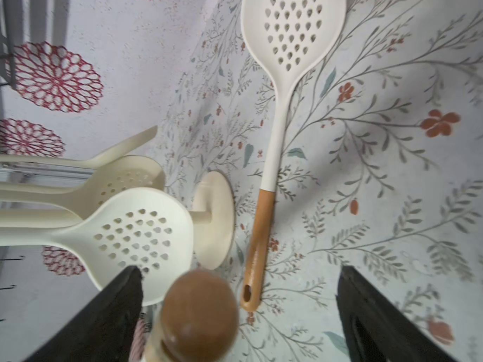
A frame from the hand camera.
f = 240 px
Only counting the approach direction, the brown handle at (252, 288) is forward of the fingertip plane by 0.106 m.
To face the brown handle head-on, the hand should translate 0.013 m to the right and 0.159 m down.
